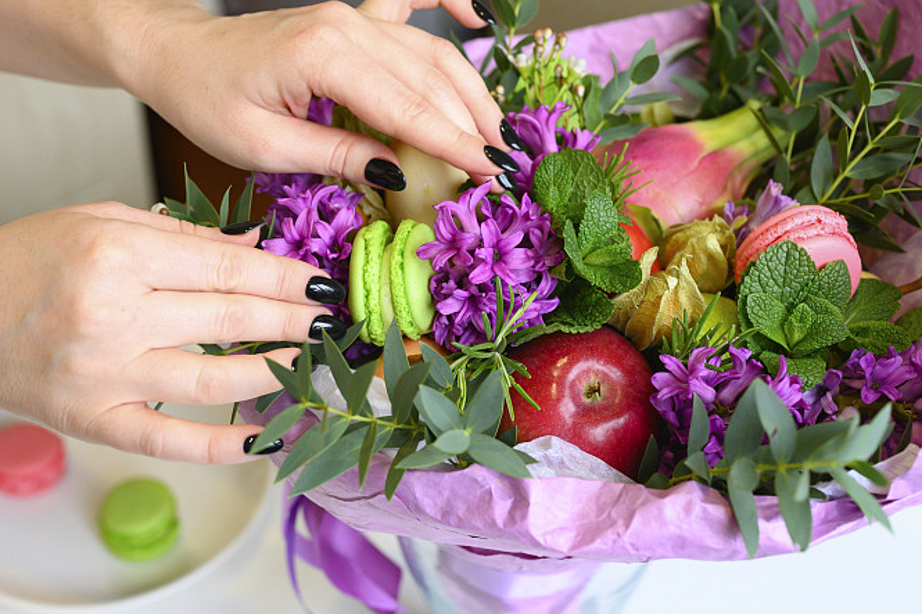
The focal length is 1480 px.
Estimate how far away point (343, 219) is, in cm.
61.9
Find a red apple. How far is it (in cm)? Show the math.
Position in the image: (587, 395)
Edges: (513, 349), (650, 434)
Size in the image = sqrt((650 - 513)^2 + (434 - 349)^2) = 161 px
Actual size ≈ 6.5 cm
Depth = focal length * actual size / size in the image = 1480 * 6.5 / 161 = 59.8 cm
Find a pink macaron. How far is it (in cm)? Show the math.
Position in the image: (807, 236)
Edges: (747, 236), (854, 241)
Size in the image = sqrt((854 - 747)^2 + (241 - 236)^2) = 107 px
Actual size ≈ 4.5 cm
Depth = focal length * actual size / size in the image = 1480 * 4.5 / 107 = 62.2 cm
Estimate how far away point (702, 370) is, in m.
0.58
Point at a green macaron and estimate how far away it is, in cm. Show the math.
Position in the image: (391, 280)
Edges: (381, 344), (388, 225)
Size in the image = sqrt((388 - 381)^2 + (344 - 225)^2) = 119 px
Actual size ≈ 4.8 cm
Depth = focal length * actual size / size in the image = 1480 * 4.8 / 119 = 59.7 cm
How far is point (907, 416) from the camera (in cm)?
59.9
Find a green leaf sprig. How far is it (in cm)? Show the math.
Position in the image: (779, 462)
Edges: (644, 459), (888, 481)
Size in the image = sqrt((888 - 644)^2 + (481 - 459)^2) = 245 px
Actual size ≈ 8.9 cm
Depth = focal length * actual size / size in the image = 1480 * 8.9 / 245 = 53.8 cm
